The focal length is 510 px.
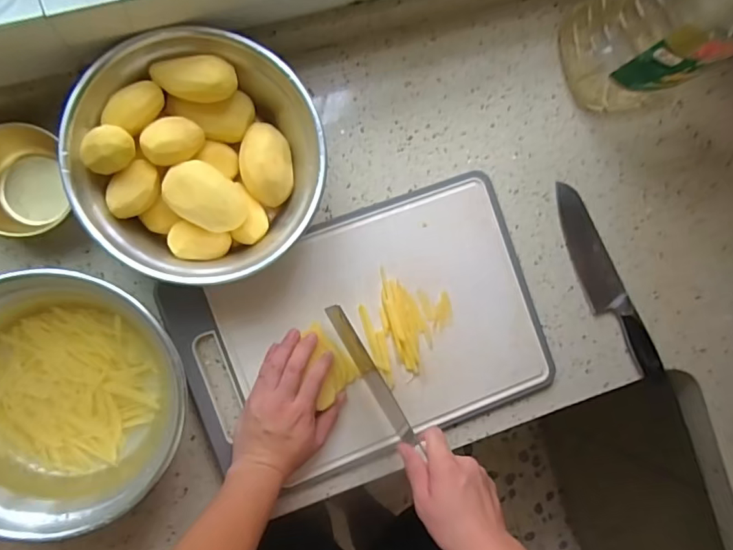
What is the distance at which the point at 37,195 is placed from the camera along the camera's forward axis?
1.942 ft

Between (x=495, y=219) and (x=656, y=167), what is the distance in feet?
0.805

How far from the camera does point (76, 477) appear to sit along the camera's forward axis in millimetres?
535

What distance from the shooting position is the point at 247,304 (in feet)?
1.952

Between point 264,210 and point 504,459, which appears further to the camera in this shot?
point 504,459

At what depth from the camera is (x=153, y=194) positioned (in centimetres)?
52.7

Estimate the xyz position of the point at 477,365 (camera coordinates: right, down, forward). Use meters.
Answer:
(0.140, 0.114, 0.641)

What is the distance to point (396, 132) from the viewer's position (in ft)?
2.108

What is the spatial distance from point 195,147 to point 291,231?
132 mm

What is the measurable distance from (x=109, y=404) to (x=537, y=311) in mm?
520

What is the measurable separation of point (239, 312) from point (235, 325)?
0.015 metres

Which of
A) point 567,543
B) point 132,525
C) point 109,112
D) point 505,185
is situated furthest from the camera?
point 567,543

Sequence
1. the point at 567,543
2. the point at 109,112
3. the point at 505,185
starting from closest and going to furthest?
1. the point at 109,112
2. the point at 505,185
3. the point at 567,543

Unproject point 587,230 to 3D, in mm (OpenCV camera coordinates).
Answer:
(290, -58, 680)

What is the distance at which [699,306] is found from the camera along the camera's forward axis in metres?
0.701

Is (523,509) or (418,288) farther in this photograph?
(523,509)

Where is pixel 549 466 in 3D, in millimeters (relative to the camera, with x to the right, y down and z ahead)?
(534, 562, 1484)

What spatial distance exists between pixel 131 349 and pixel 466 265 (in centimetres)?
40.4

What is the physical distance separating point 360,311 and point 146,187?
272 millimetres

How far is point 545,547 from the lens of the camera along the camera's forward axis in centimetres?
146.1

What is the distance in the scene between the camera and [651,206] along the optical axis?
0.701 metres

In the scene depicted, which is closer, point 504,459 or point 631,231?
point 631,231

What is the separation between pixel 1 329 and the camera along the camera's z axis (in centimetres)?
52.2
